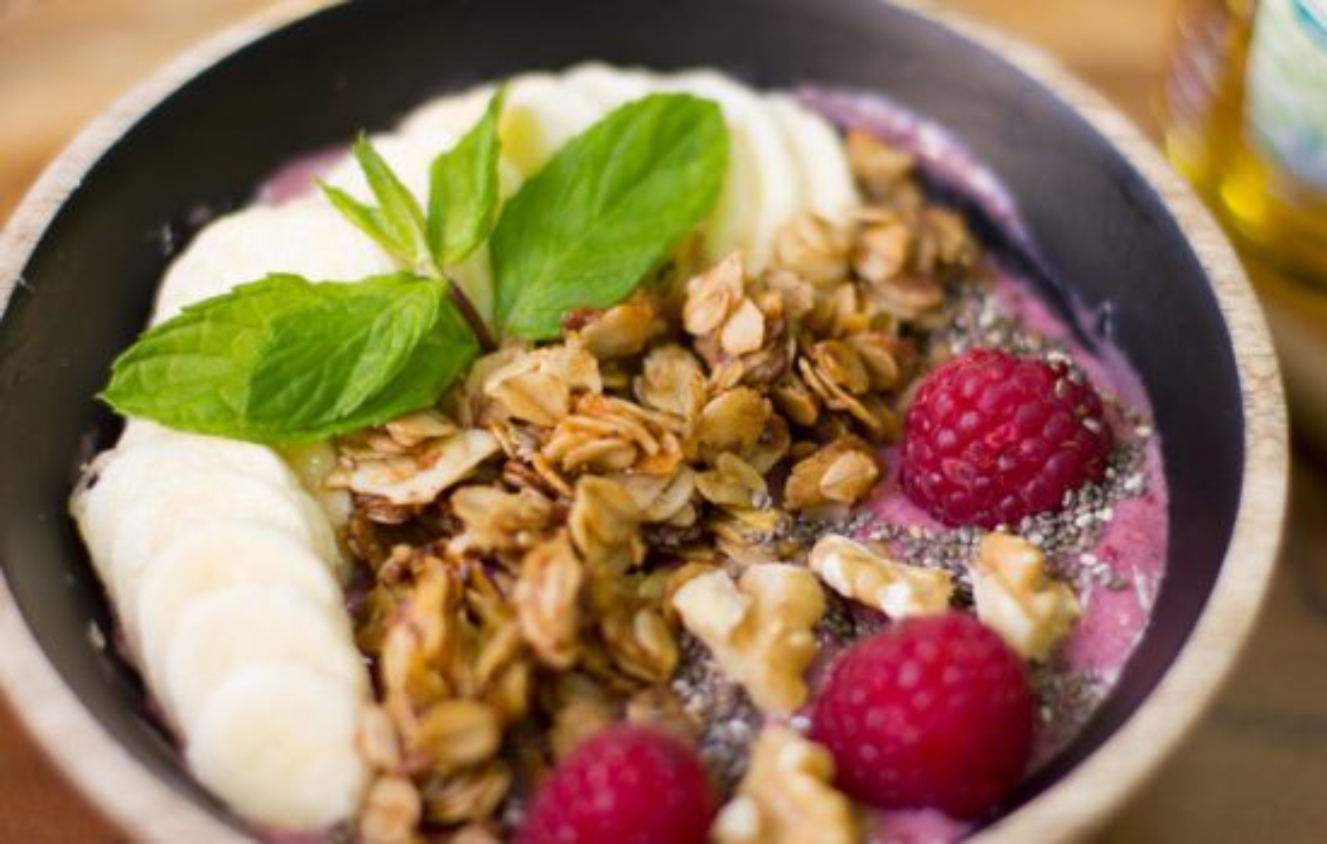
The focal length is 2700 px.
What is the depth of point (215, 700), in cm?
24.4
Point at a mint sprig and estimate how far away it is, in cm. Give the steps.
Position in the image: (416, 307)
Edge pixels: (126, 413), (725, 138)
Span in the image = sqrt((725 - 126)**2 + (413 - 138)**2) = 659 px
True span ~ 6.7 cm
Distance = focal length * true span / span in the image = 2700 * 6.7 / 659 = 27.5 cm
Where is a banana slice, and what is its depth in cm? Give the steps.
Position in the image: (194, 512)
Edge pixels: (95, 551), (307, 497)
Span in the image = sqrt((307 - 95)**2 + (551 - 497)**2) = 219 px
True span ~ 2.1 cm
Distance = focal length * true span / span in the image = 2700 * 2.1 / 219 = 25.9 cm
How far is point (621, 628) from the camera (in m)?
0.250
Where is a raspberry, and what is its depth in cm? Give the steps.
Position in the image: (927, 717)
Edge pixels: (811, 722), (1033, 712)
Span in the image = sqrt((1033 - 811)**2 + (722 - 712)**2) = 222 px
True span ~ 2.0 cm
Distance = focal length * true span / span in the image = 2700 * 2.0 / 222 = 24.3 cm
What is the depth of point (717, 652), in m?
0.252
